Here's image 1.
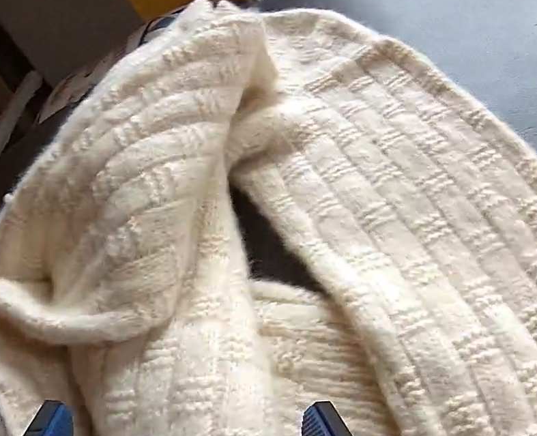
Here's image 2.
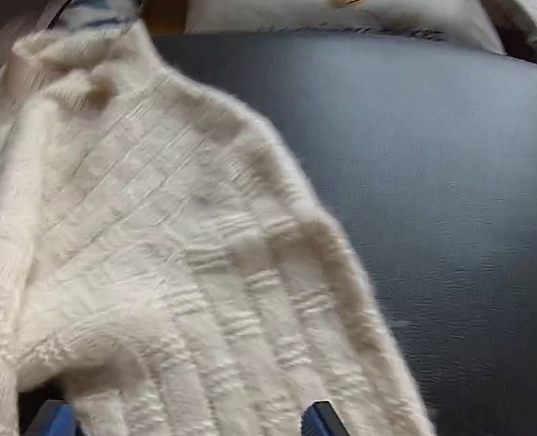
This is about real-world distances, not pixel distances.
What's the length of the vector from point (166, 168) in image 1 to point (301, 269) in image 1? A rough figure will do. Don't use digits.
Seventy-eight millimetres
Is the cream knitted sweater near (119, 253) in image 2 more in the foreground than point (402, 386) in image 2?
No
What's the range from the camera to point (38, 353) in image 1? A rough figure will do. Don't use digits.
One hundred sixty-five millimetres
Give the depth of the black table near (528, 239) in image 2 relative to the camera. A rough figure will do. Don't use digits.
Two hundred thirty millimetres
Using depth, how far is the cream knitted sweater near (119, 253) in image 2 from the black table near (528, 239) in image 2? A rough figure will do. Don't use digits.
Two hundred forty-eight millimetres
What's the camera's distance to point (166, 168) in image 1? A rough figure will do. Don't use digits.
One hundred seventy-three millimetres
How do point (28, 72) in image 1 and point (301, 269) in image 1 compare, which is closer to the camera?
Point (301, 269) in image 1
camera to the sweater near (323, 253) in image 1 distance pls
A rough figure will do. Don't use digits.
One hundred ninety-four millimetres
